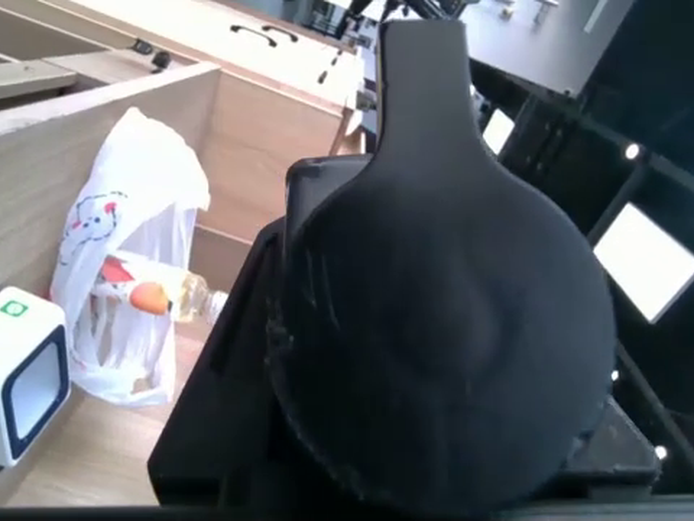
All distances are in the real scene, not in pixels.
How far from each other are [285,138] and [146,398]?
57.2 cm

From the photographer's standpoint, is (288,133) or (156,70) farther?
(288,133)

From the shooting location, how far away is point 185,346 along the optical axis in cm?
87.8

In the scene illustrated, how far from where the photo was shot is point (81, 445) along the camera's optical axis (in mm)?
667

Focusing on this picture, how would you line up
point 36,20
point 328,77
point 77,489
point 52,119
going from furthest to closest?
point 328,77 → point 36,20 → point 77,489 → point 52,119

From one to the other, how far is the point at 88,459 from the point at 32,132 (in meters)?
0.495

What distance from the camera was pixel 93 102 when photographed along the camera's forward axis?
45.7cm

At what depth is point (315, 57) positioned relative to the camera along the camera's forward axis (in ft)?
4.298

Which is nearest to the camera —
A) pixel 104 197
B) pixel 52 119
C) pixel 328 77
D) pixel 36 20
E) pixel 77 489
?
pixel 52 119

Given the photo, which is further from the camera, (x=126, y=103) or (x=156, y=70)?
(x=156, y=70)

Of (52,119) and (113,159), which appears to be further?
(113,159)

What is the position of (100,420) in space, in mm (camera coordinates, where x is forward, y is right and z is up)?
(712, -384, -249)

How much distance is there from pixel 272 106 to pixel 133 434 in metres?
0.645

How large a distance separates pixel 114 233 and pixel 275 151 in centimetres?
55.7

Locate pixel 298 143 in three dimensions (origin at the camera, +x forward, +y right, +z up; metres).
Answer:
(0.964, -0.100, 0.240)

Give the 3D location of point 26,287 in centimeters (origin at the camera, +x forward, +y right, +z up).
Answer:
(44.9, -31.8, -2.6)

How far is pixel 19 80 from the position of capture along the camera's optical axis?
48.0 cm

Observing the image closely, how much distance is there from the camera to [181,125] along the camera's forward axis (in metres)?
0.768

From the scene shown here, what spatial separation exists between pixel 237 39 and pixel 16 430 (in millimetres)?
1035

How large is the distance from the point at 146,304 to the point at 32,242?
139mm

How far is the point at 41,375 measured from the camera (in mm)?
395

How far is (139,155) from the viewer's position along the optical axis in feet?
1.641

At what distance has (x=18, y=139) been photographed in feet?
1.180
